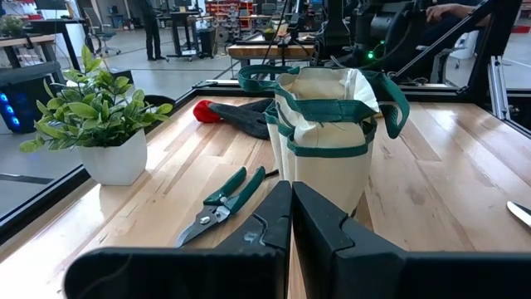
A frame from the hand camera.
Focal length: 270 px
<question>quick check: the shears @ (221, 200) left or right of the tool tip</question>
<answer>Left.</answer>
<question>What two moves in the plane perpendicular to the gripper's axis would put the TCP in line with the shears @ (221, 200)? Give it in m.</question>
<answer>Left by 0.068 metres; down by 0.116 metres.</answer>
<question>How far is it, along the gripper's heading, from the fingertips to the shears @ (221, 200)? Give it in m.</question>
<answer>0.198 metres.</answer>
